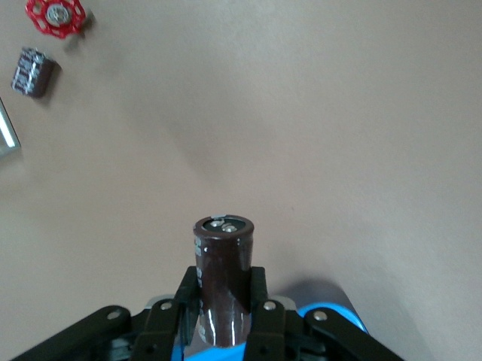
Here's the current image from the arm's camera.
Determine the length of the dark brown cylindrical capacitor. Answer in inches. Answer: about 2.6 inches
What would you say the width of the dark brown cylindrical capacitor is, in inches? Answer: about 1.0 inches
What's the camera's distance to the dark brown cylindrical capacitor, in inches? Answer: about 5.4 inches
